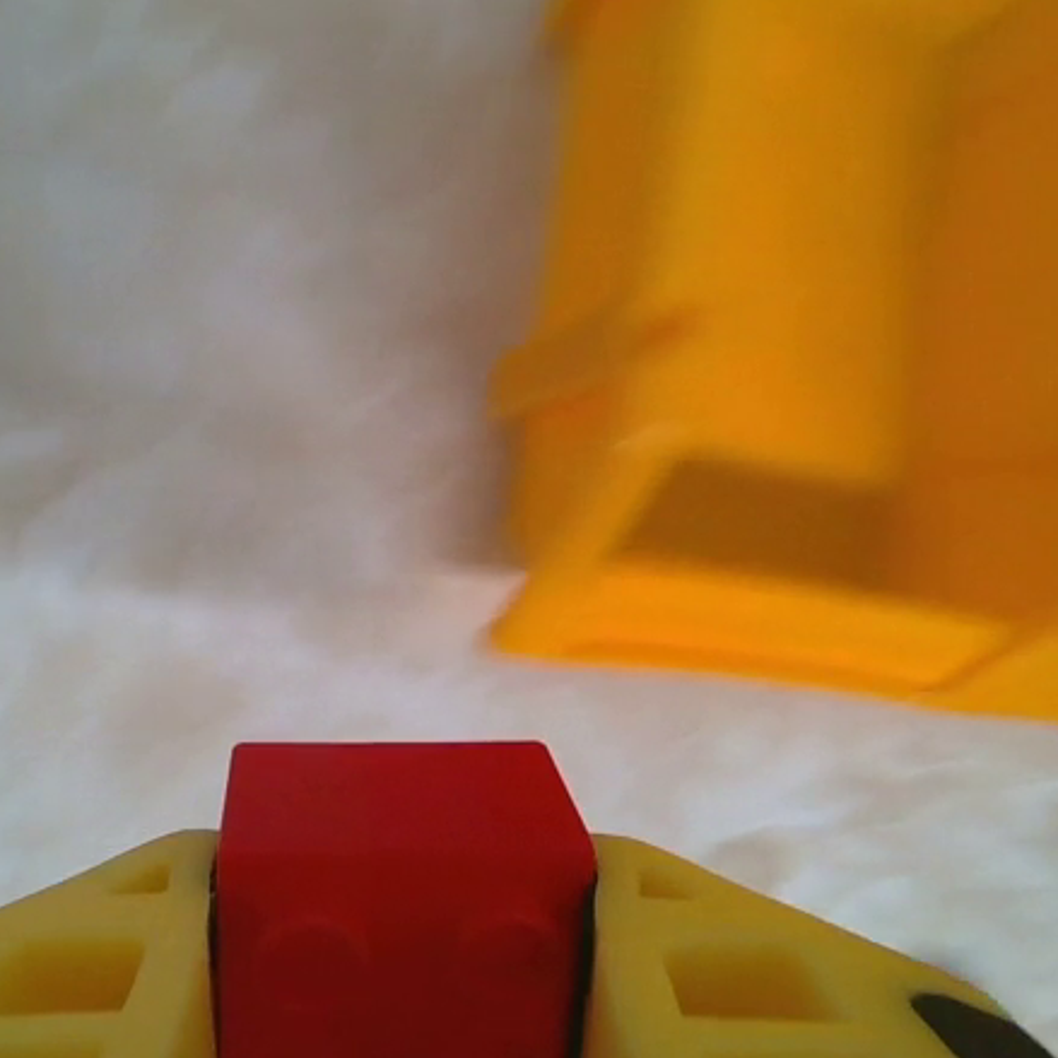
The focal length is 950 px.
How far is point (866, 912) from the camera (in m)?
0.24
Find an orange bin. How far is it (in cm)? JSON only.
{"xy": [839, 391], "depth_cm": 23.4}
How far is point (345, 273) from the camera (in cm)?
20.8
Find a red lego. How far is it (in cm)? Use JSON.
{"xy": [406, 885], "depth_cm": 7.4}
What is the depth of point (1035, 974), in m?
0.25
